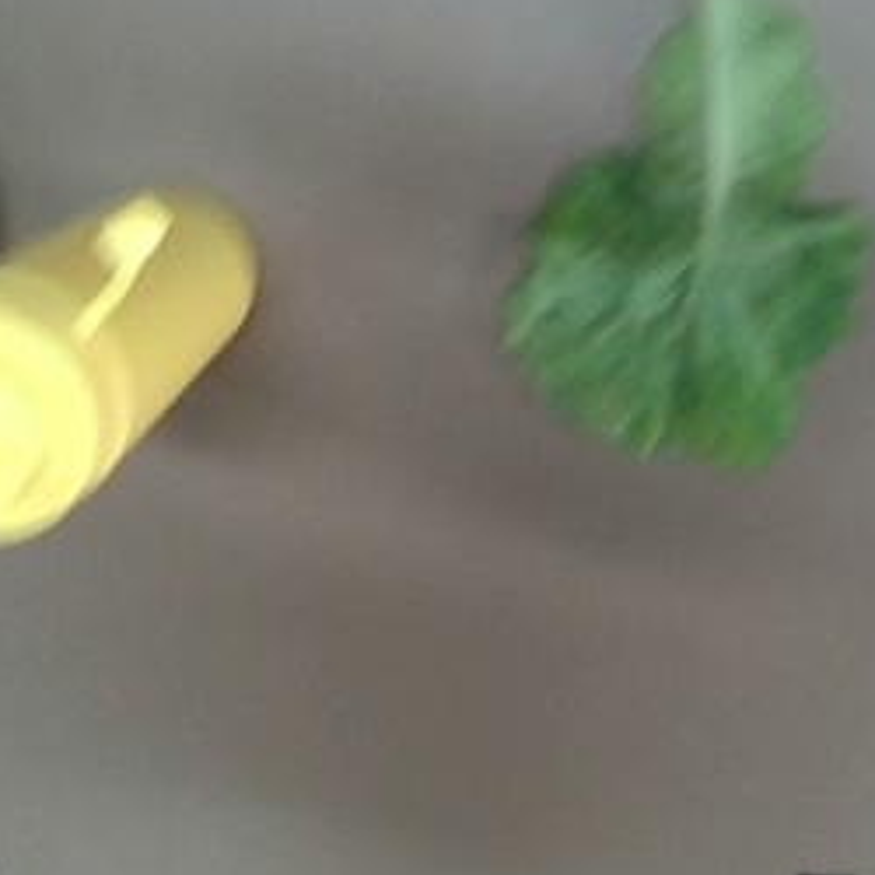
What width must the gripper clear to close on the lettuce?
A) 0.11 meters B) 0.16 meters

A

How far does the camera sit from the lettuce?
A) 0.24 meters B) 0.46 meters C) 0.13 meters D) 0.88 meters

B

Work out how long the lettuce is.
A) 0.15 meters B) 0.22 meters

A

